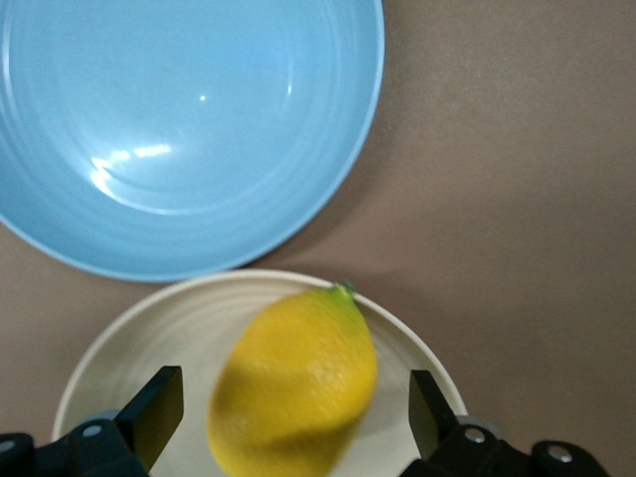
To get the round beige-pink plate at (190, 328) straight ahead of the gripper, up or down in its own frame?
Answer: up
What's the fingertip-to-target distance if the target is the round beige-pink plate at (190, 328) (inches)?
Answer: about 2.2 inches
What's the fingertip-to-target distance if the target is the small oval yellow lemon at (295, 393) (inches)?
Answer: about 1.4 inches
